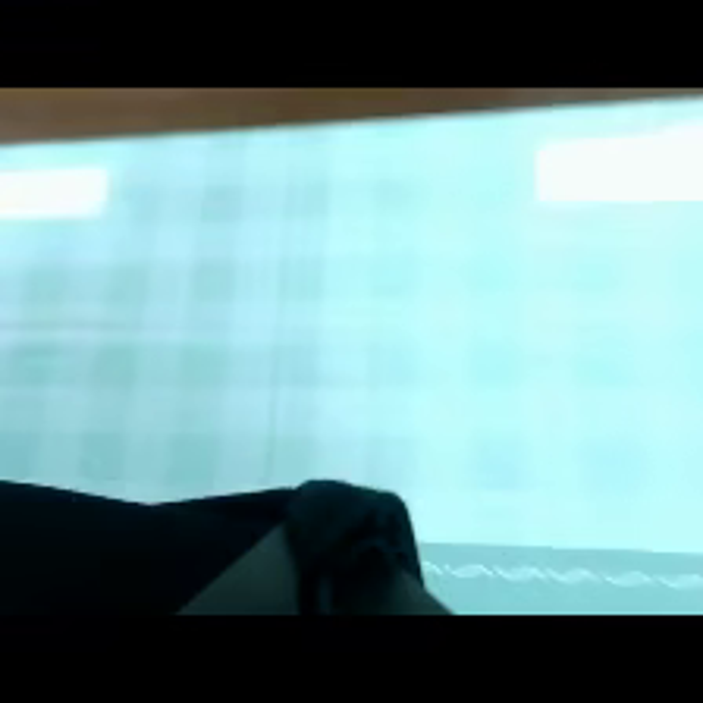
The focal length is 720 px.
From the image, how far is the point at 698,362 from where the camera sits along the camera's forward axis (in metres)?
0.52

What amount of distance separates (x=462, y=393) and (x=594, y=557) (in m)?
0.15

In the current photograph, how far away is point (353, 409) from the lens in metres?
0.56

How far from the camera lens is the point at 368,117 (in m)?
0.64

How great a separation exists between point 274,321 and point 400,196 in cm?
15.2

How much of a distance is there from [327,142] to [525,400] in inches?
11.52

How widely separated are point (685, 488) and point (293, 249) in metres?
0.35

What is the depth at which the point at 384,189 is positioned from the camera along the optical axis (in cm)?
61.7

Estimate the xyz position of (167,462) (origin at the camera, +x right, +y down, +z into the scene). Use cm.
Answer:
(-11.1, 5.8, 57.9)

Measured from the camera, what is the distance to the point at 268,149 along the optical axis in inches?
25.84

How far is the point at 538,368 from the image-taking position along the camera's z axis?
0.54 metres

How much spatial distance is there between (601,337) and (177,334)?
1.115 ft

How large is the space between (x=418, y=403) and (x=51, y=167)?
0.42 metres

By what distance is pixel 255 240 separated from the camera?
0.63m

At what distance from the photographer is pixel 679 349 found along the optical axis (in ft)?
1.74

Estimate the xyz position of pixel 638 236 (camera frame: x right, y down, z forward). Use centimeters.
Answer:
(25.9, -12.0, 56.2)

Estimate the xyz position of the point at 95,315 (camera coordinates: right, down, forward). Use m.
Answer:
(-0.185, -0.067, 0.636)

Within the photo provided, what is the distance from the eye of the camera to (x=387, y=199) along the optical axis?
613 millimetres
